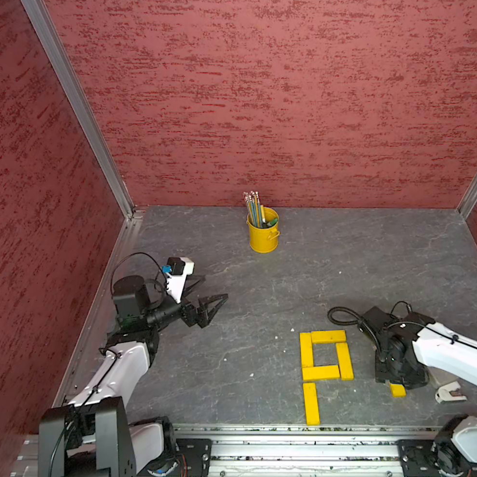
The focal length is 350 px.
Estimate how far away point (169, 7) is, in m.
0.78
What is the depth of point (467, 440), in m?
0.62
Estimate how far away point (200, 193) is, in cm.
122.1
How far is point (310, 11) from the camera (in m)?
0.78
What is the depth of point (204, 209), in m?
1.23
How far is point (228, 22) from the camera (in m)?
0.80
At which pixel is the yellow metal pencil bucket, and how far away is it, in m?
(263, 239), 1.059 m
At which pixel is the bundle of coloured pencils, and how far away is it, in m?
(254, 209), 1.039 m
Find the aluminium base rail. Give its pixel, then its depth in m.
(346, 462), 0.765 m
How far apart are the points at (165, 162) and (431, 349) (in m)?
0.93
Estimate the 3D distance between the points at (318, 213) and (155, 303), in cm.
67.8
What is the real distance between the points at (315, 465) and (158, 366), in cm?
43.8
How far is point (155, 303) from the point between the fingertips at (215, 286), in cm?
14.3
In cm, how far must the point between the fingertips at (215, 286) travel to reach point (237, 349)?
19.9
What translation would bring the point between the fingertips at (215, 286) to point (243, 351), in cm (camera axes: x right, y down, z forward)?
5.7, 17.9, 8.7
